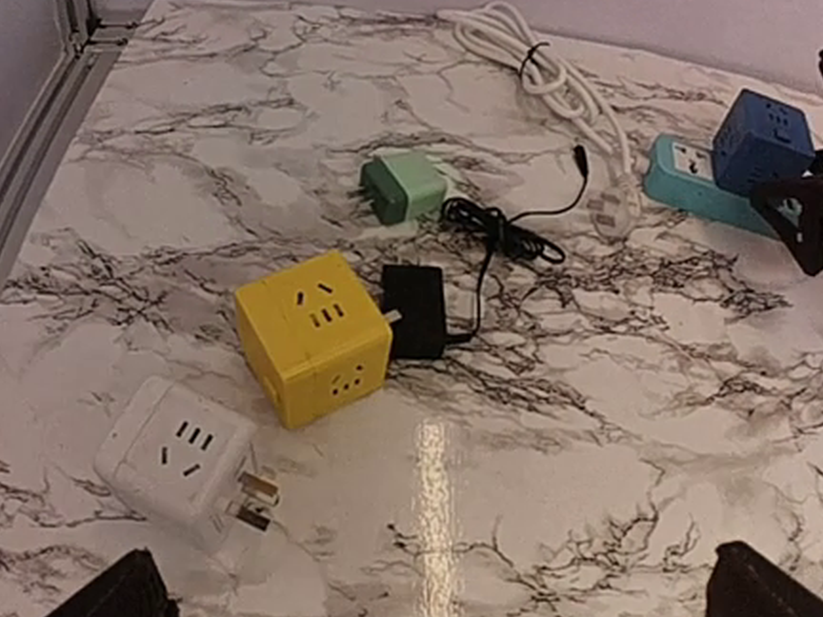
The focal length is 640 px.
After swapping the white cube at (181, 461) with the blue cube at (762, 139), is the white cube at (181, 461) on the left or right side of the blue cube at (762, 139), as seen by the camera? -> right
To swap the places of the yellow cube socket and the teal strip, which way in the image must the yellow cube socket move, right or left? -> right
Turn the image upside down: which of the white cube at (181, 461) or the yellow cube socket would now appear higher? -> the white cube
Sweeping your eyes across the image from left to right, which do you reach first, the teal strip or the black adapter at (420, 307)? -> the black adapter
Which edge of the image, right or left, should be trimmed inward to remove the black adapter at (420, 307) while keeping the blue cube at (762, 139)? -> left
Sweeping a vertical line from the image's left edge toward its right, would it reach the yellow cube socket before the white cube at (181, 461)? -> no
